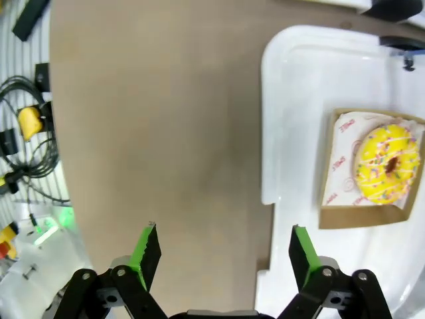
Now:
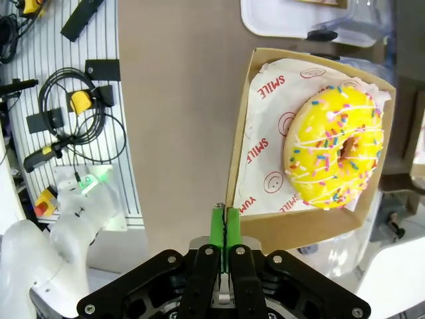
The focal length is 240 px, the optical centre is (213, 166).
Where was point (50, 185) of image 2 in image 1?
[13, 221]
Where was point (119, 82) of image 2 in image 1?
hidden
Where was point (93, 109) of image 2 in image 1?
[45, 133]
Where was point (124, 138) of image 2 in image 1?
hidden
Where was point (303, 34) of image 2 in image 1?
[367, 4]
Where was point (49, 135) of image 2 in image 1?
[4, 163]
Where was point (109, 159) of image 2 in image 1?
[70, 199]
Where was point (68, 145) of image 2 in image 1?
[23, 177]
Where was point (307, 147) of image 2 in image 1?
moved
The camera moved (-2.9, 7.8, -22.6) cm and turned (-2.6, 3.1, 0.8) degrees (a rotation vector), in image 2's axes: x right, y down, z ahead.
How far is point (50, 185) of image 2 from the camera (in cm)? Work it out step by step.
In image 1: (13, 221)
Lens distortion: too large to triangulate
Depth ≈ 70.3 cm
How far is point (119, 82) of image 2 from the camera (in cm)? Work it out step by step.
In image 1: hidden, so can't triangulate
Depth ≈ 58.7 cm
